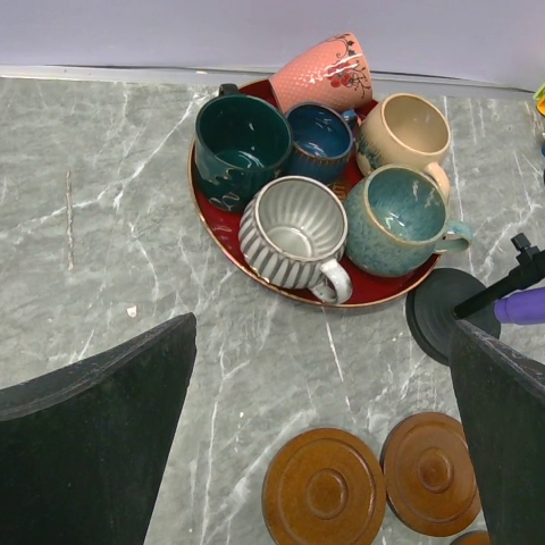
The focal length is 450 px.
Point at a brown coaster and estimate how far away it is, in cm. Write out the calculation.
Pixel: (324, 493)
Opposite edges: (263, 486), (384, 486)
Size in pixels = 384 - 263 = 121 px
Physical size ≈ 10.7 cm
Depth = focal length * physical size / size in pixels = 450 * 10.7 / 121 = 39.8 cm
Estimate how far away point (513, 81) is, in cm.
72.8
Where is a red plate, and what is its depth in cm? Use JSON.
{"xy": [371, 290], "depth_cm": 47.2}
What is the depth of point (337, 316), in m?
0.462
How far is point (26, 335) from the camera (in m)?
0.364
